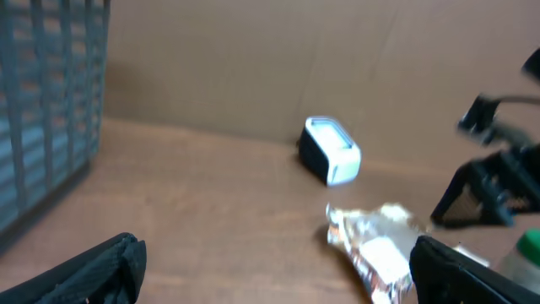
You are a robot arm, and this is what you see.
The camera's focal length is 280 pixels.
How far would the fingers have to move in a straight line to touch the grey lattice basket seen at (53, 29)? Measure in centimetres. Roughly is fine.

Roughly 29 cm.

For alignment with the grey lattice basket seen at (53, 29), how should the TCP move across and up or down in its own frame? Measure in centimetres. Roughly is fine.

20 cm left, 6 cm up.

